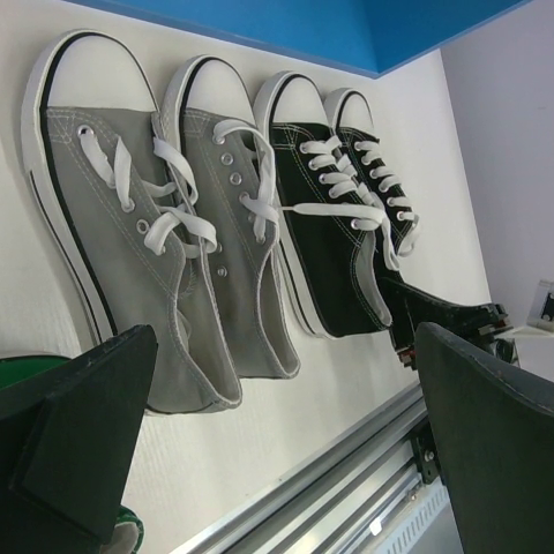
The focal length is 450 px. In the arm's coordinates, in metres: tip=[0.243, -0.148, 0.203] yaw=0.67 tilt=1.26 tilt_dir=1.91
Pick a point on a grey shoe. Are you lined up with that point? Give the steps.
Grey shoe: pixel (134, 242)
Spot straight below the gripper: (73, 362)
Gap right in the picture ≈ 0.009 m
Gap up in the picture ≈ 0.067 m
Picture right, in the arm's axes = (cos(yaw), sin(yaw)) = (cos(0.67), sin(0.67)) = (0.784, 0.621)
Picture up, in the arm's axes = (-sin(yaw), cos(yaw)) = (-0.621, 0.784)
Move = gap right × picture right + gap up × picture up = 0.009 × (0.784, 0.621) + 0.067 × (-0.621, 0.784) = (-0.035, 0.058) m
New position = tip + move = (0.243, -0.148) + (-0.035, 0.058) = (0.208, -0.090) m
Length of the move = √((-0.035)² + 0.058²) = 0.068 m
Lined up (within 0.02 m)? 0.068 ≥ 0.02, so no
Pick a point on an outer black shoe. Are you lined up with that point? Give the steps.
Outer black shoe: pixel (332, 218)
Spot straight below the gripper: (73, 362)
Gap right in the picture ≈ 0.188 m
Gap up in the picture ≈ 0.131 m
Picture right, in the arm's axes = (cos(yaw), sin(yaw)) = (cos(0.67), sin(0.67)) = (0.784, 0.621)
Picture up, in the arm's axes = (-sin(yaw), cos(yaw)) = (-0.621, 0.784)
Move = gap right × picture right + gap up × picture up = 0.188 × (0.784, 0.621) + 0.131 × (-0.621, 0.784) = (0.066, 0.219) m
New position = tip + move = (0.243, -0.148) + (0.066, 0.219) = (0.309, 0.071) m
Length of the move = √(0.066² + 0.219²) = 0.229 m
Lined up (within 0.02 m)? 0.229 ≥ 0.02, so no
